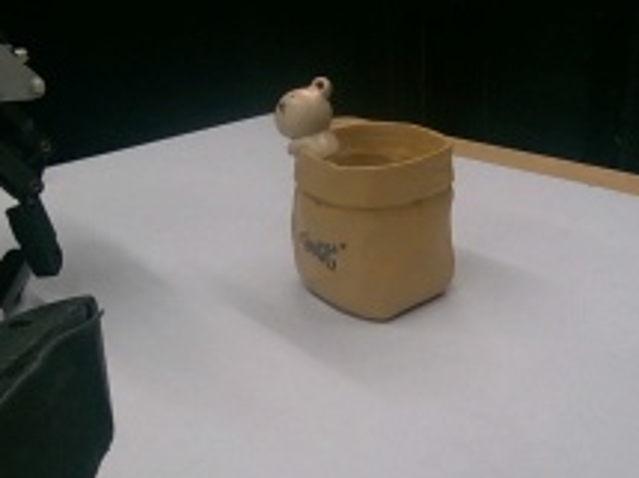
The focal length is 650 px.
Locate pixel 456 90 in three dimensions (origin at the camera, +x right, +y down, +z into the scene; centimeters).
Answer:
(34.7, -37.3, 162.8)

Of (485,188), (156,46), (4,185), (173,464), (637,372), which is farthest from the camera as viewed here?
(156,46)

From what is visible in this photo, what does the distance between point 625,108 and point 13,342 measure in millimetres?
1640

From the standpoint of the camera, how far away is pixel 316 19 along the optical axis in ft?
4.435

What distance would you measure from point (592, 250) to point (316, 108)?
17.9 centimetres

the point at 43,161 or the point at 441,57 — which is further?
the point at 441,57

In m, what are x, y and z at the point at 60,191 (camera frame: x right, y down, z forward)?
(-0.208, -0.038, 0.539)

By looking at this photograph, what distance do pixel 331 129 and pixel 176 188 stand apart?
0.742 feet

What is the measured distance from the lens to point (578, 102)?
155.5 centimetres

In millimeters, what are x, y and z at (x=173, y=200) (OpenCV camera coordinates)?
(-108, -28, 493)

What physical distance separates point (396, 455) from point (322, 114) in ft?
0.520

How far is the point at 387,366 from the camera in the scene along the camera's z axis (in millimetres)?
274

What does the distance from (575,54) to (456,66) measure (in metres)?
0.280

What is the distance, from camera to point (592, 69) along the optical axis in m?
1.505

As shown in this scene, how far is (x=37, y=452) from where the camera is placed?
0.070 m

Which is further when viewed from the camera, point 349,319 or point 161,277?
point 161,277

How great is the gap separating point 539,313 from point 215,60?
3.305ft

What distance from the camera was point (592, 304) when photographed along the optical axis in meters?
0.305

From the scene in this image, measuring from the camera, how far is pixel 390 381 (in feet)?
0.863

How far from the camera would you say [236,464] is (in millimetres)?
226

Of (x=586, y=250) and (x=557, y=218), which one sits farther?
(x=557, y=218)

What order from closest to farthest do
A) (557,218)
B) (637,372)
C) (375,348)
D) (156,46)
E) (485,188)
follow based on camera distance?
(637,372), (375,348), (557,218), (485,188), (156,46)

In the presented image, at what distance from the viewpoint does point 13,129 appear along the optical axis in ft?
1.097
